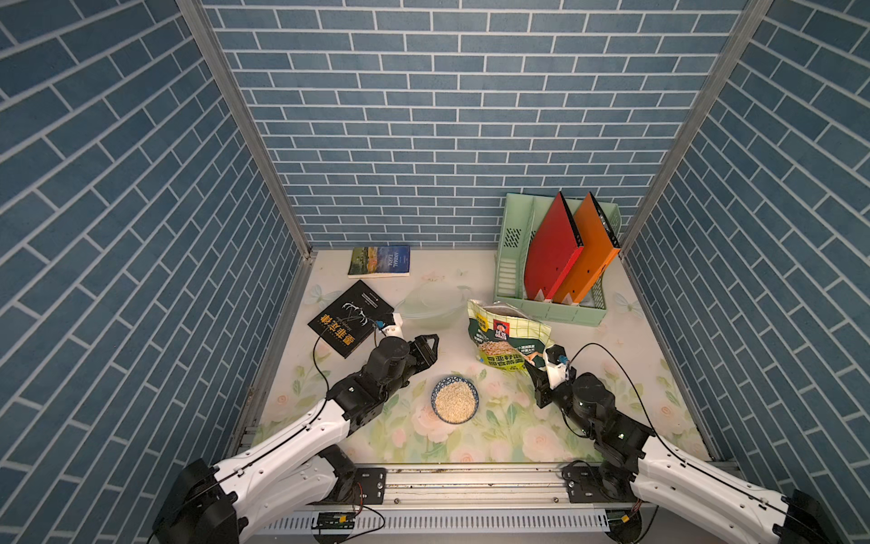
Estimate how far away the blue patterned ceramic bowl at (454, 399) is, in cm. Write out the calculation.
Edge pixels: (431, 399), (478, 399)
Actual size ≈ 11.7 cm
Size in the image = 478 - 431 = 47 px
Focal length ≈ 330 px
Depth = focal length × actual size / size in the image = 330 × 11.7 / 47 = 82.1 cm
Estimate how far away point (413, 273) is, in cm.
114.5
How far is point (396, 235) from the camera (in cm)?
122.4
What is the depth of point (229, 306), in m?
0.845
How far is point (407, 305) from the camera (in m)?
1.084
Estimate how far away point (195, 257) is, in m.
0.729
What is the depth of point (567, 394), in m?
0.686
